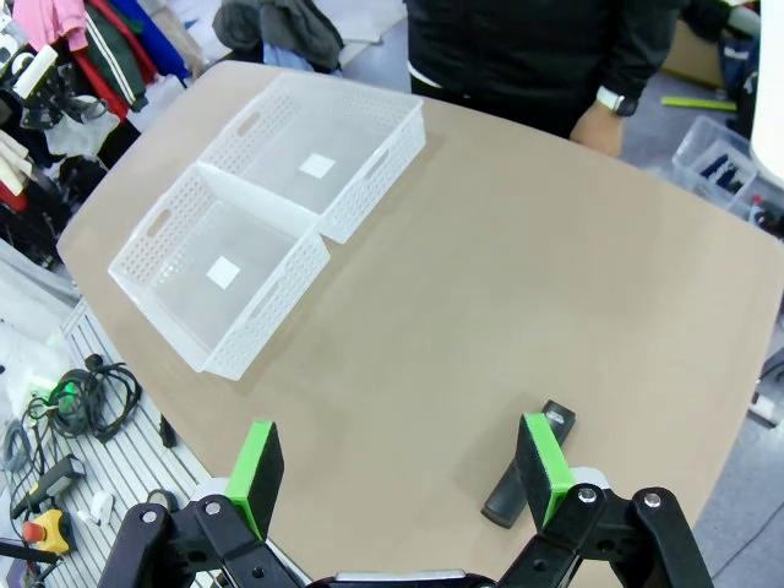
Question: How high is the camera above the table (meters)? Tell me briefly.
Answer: The lens's height over the table is 0.429 metres.

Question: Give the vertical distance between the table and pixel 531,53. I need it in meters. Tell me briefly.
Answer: Measured up from the table, pixel 531,53 is at 0.057 metres.

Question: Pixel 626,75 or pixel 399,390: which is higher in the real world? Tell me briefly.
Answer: The one that's higher is pixel 626,75.

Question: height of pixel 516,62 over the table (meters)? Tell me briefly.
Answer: Pixel 516,62 is 0.040 metres above the table.

